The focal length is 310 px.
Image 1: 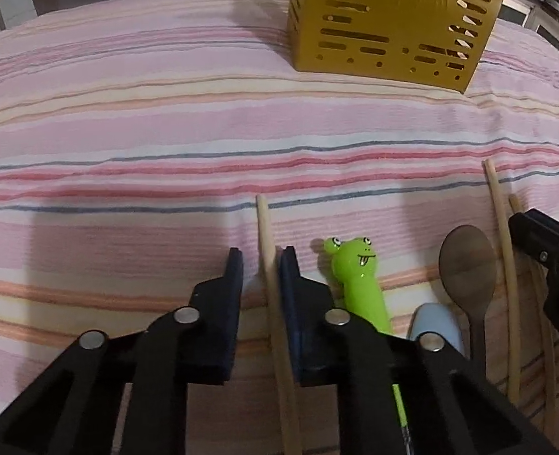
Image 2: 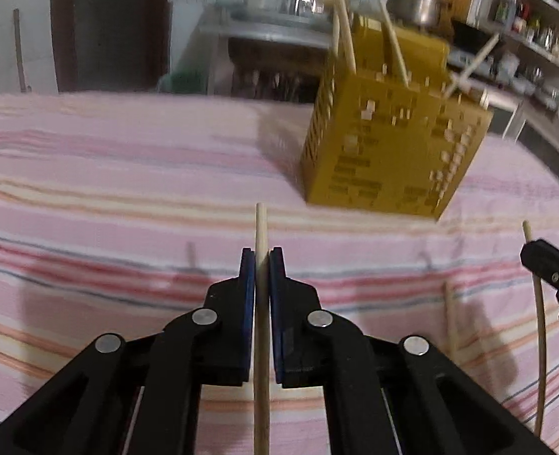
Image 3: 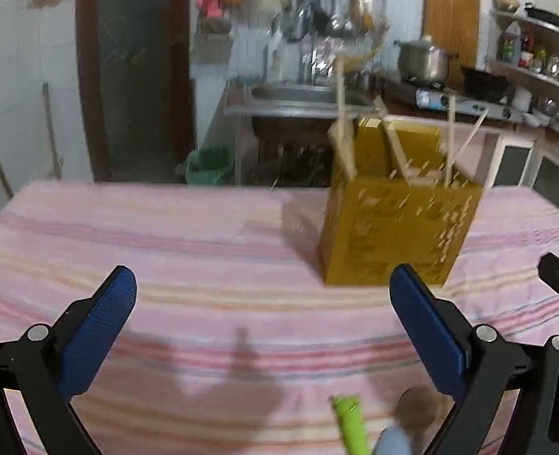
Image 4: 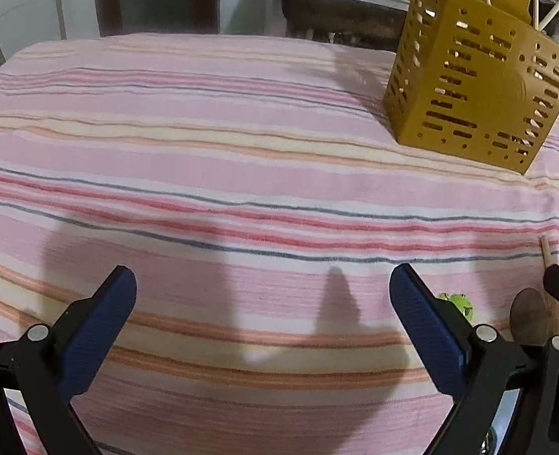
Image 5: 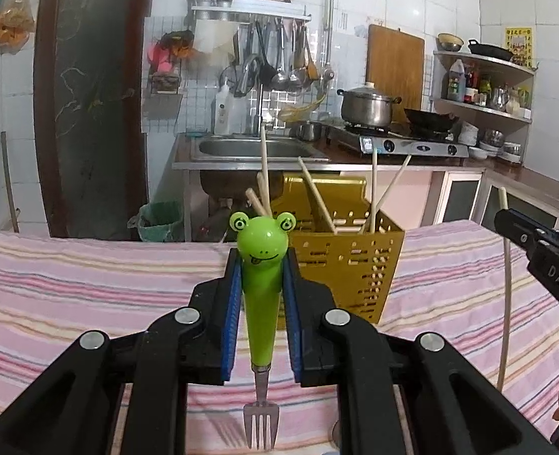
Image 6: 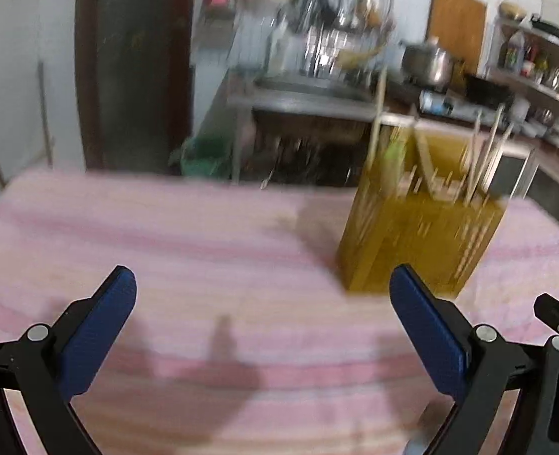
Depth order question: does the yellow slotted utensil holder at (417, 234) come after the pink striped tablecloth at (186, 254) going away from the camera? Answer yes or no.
No
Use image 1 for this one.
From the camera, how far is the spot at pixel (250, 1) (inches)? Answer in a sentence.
Seen from the camera, the spot at pixel (250, 1) lies at a depth of 9.6 inches.
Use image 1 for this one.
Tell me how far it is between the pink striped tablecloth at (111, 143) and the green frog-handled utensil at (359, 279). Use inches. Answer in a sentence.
A string stretched from the pink striped tablecloth at (111, 143) to the green frog-handled utensil at (359, 279) would measure 5.5 inches.
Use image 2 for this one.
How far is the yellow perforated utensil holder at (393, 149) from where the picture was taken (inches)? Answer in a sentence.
The distance between the camera and the yellow perforated utensil holder at (393, 149) comes out to 9.4 inches.
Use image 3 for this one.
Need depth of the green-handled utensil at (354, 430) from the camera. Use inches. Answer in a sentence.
Looking through the camera, the green-handled utensil at (354, 430) is about 7.6 inches away.
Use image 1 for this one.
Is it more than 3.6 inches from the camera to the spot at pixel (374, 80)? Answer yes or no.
Yes
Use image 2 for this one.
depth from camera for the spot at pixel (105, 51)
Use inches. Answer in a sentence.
Measured from the camera, the spot at pixel (105, 51) is 46.5 inches away.
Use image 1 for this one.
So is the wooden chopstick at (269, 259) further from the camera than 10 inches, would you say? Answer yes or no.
No
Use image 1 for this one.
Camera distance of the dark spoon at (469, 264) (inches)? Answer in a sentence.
The camera is separated from the dark spoon at (469, 264) by 5.1 inches.
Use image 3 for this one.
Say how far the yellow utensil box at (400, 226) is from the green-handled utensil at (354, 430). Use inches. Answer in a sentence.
The green-handled utensil at (354, 430) lies at a distance from the yellow utensil box at (400, 226) of about 7.4 inches.
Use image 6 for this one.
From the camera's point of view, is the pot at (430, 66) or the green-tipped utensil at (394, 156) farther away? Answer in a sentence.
Ranking the green-tipped utensil at (394, 156) and the pot at (430, 66) by depth, the farther comes out as the pot.
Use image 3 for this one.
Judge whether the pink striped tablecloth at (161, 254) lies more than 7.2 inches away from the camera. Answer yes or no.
Yes
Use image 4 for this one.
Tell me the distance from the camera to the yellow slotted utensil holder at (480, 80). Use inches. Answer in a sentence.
Looking through the camera, the yellow slotted utensil holder at (480, 80) is about 6.8 inches away.
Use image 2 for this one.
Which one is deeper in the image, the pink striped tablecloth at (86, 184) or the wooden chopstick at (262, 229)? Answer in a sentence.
Between the wooden chopstick at (262, 229) and the pink striped tablecloth at (86, 184), the more distant from the lens is the pink striped tablecloth.
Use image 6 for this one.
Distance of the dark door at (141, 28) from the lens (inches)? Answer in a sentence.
The z-distance from the camera to the dark door at (141, 28) is 45.0 inches.
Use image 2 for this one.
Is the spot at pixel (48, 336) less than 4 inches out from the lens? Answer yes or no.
No
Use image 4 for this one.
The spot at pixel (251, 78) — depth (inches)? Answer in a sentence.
The spot at pixel (251, 78) lies at roughly 10.0 inches from the camera.
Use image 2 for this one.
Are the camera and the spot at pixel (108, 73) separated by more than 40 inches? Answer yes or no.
Yes
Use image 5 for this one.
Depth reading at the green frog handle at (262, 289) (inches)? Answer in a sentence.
Seen from the camera, the green frog handle at (262, 289) lies at a depth of 4.7 inches.
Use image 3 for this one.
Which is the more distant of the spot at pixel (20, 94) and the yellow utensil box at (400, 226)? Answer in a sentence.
Of the spot at pixel (20, 94) and the yellow utensil box at (400, 226), the one farther from the camera is the spot at pixel (20, 94).
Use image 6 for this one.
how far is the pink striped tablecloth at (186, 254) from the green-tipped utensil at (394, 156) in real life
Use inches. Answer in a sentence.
Going straight from the green-tipped utensil at (394, 156) to the pink striped tablecloth at (186, 254) covers 9.1 inches.
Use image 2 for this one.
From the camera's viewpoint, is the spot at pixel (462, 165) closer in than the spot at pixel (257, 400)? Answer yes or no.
No
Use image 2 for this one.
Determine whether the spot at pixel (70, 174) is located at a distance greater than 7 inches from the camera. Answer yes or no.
Yes
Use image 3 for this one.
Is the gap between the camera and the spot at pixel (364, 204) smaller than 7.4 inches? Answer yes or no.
No
